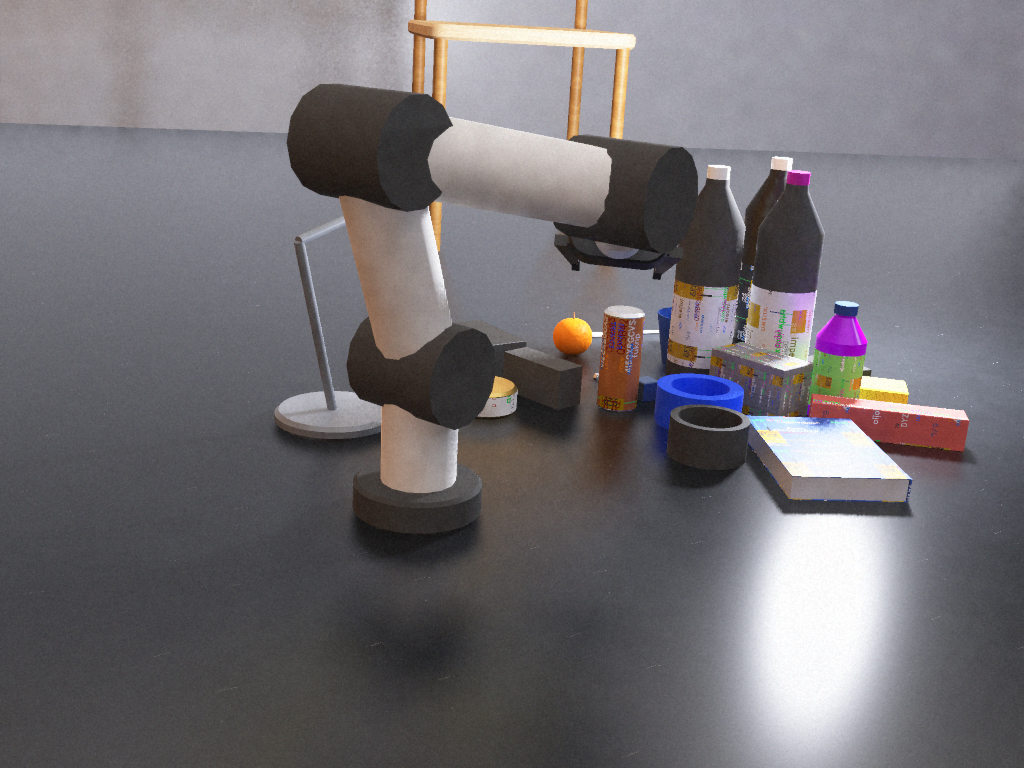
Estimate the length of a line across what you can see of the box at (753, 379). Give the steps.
Actual span ≈ 13.4 cm
Opposite edges: (709, 373), (809, 388)
Span in the image = √((809 - 709)² + (388 - 373)²) = 101 px
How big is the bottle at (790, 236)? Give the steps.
Actual span ≈ 24.3 cm
Opposite edges: (775, 351), (799, 171)
Span in the image = √((799 - 775)² + (351 - 171)²) = 182 px
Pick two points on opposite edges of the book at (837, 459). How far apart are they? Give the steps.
Actual span ≈ 15.2 cm
Opposite edges: (758, 457), (893, 461)
Span in the image = √((893 - 758)² + (461 - 457)²) = 135 px
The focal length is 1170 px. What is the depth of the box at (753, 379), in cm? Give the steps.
Distance = focal length · actual span / span in the image = 1170 · 13.4 / 101 = 155.2 cm
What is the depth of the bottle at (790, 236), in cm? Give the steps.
Distance = focal length · actual span / span in the image = 1170 · 24.3 / 182 = 156.2 cm
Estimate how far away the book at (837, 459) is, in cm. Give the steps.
Distance = focal length · actual span / span in the image = 1170 · 15.2 / 135 = 131.7 cm
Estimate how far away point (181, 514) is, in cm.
116.8
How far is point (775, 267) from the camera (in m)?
1.571
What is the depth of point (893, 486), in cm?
129.8
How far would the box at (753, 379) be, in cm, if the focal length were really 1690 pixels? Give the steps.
Distance = focal length · actual span / span in the image = 1690 · 13.4 / 101 = 224.2 cm
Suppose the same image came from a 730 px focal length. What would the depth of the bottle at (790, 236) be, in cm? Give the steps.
Distance = focal length · actual span / span in the image = 730 · 24.3 / 182 = 97.5 cm
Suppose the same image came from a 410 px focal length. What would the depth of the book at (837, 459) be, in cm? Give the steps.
Distance = focal length · actual span / span in the image = 410 · 15.2 / 135 = 46.2 cm
